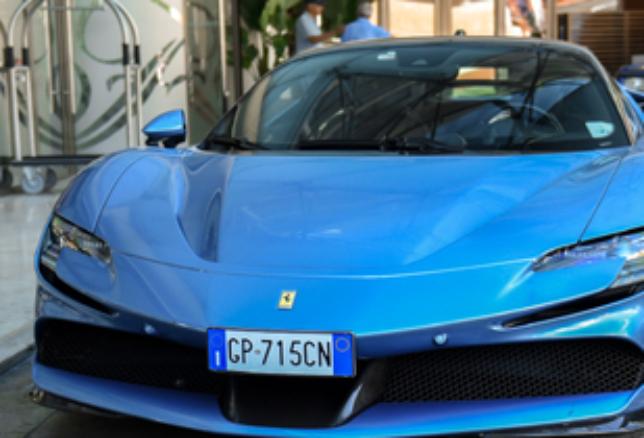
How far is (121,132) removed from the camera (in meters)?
10.5

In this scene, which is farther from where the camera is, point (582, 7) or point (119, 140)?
point (582, 7)

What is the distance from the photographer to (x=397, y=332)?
261 centimetres

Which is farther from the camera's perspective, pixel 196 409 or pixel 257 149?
pixel 257 149

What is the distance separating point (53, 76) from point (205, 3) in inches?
126

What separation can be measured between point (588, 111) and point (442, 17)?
16.9 metres

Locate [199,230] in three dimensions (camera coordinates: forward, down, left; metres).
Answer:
(3.03, 0.03, 0.32)

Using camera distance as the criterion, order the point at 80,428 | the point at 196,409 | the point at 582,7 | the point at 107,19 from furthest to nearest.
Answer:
1. the point at 582,7
2. the point at 107,19
3. the point at 80,428
4. the point at 196,409

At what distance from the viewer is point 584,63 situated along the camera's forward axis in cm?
418

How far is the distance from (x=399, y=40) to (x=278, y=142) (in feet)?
2.87

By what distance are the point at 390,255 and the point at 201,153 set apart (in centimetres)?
123

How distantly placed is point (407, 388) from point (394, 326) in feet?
0.58

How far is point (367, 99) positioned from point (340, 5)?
485 inches

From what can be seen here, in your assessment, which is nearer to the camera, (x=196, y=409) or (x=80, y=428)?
(x=196, y=409)

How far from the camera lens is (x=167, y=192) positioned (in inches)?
129

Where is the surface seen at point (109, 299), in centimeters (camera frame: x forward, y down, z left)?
(286, 20, 53)

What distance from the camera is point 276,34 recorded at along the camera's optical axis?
1572 centimetres

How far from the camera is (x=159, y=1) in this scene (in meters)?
10.9

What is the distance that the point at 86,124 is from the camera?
10.5 m

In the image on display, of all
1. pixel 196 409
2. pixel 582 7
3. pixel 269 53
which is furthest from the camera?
pixel 582 7

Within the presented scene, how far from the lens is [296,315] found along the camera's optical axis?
2.64 meters

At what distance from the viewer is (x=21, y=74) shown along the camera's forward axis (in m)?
9.72

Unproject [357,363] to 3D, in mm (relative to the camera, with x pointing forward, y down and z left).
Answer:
(2649, 339, -83)
